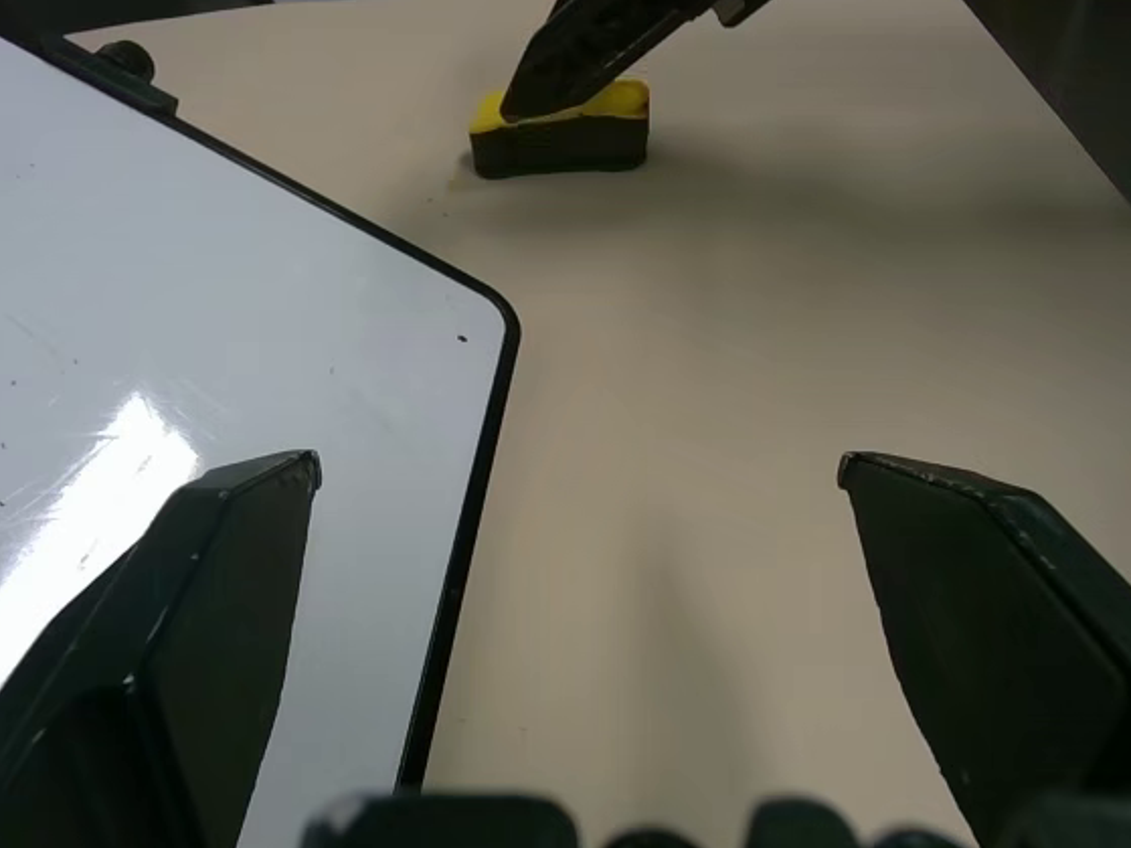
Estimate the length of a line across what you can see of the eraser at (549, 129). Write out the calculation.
True span ≈ 6.8 cm
Opposite edges: (469, 135), (649, 123)
Span in pixels = √((649 - 469)² + (135 - 123)²) = 180 px
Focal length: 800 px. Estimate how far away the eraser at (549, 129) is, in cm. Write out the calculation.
Depth = focal length × true span / span in pixels = 800 × 6.8 / 180 = 30.2 cm
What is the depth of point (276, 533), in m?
0.086
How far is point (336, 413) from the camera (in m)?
0.173
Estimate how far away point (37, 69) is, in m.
0.186
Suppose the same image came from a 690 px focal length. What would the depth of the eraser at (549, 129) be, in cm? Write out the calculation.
Depth = focal length × true span / span in pixels = 690 × 6.8 / 180 = 26.1 cm
